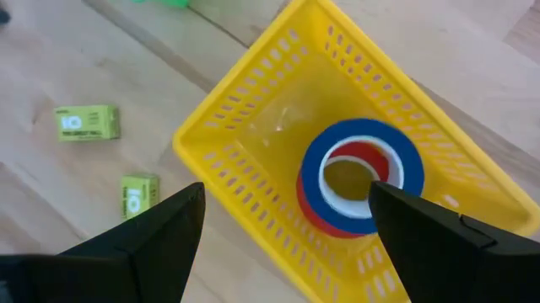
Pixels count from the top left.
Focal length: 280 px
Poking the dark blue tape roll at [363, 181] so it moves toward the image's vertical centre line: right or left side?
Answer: Right
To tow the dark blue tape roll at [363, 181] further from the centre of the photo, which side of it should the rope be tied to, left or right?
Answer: Right
